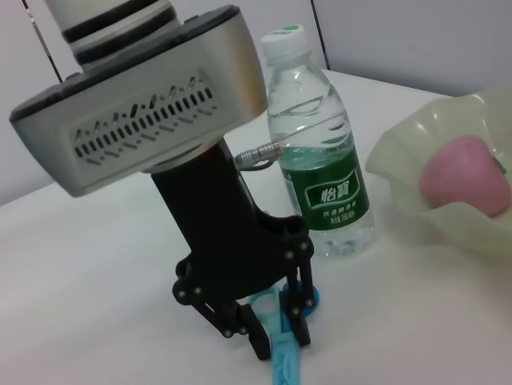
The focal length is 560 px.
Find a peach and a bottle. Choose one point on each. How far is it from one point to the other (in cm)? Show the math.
Peach: pixel (466, 173), depth: about 41.3 cm
Bottle: pixel (318, 158), depth: about 40.4 cm
Gap across the image: about 11.0 cm
Depth gap = 41.3 - 40.4 = 0.9 cm
Total distance = sqrt(gap across the image^2 + depth gap^2) = sqrt(11.0^2 + 0.9^2) = 11.0 cm
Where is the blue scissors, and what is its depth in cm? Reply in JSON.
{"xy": [287, 366], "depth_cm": 34.9}
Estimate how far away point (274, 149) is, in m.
0.344
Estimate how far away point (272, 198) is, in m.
0.568
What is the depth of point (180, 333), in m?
0.422
